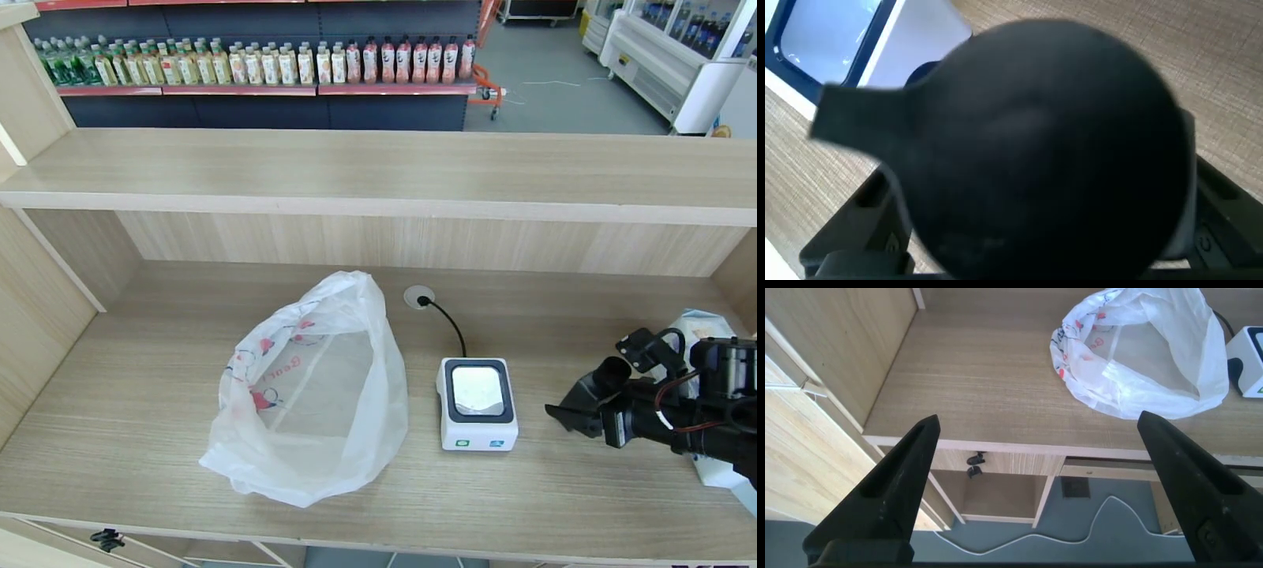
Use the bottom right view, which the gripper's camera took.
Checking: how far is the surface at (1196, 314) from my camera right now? 417 mm
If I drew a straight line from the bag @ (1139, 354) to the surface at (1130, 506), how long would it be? 767 mm
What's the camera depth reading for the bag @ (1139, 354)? 489 mm
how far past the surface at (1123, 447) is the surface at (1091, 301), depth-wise 106 mm
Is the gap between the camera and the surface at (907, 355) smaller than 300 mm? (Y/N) N
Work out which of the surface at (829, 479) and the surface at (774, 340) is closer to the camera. the surface at (774, 340)
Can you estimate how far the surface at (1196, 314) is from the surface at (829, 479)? 737 mm
